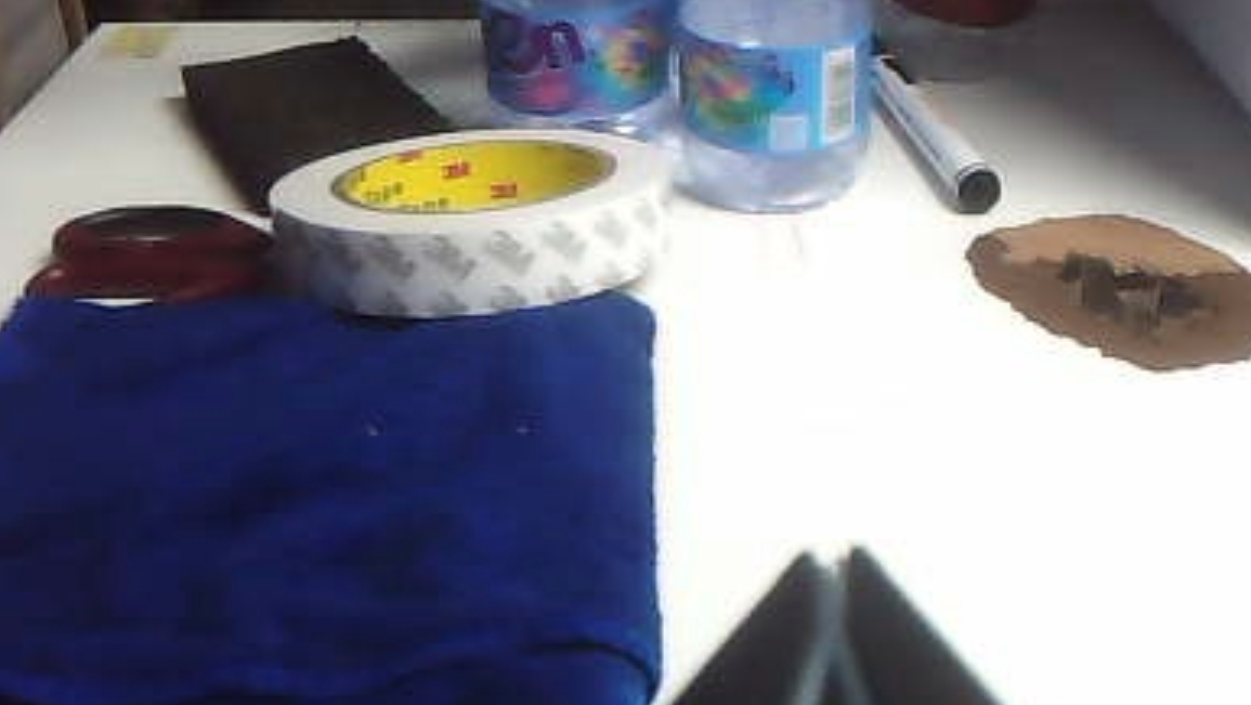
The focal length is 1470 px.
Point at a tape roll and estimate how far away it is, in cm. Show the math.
Pixel: (472, 219)
Endpoints: (273, 236), (662, 210)
Size in pixels = √((662 − 273)² + (236 − 210)²) = 390 px
Actual size ≈ 10.6 cm
Depth = focal length × actual size ÷ size in pixels = 1470 × 10.6 ÷ 390 = 40.0 cm
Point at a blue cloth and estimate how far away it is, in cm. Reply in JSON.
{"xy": [242, 599], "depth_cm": 30.4}
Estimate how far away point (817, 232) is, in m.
0.485
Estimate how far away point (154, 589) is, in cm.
30.5
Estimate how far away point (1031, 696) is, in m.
0.312
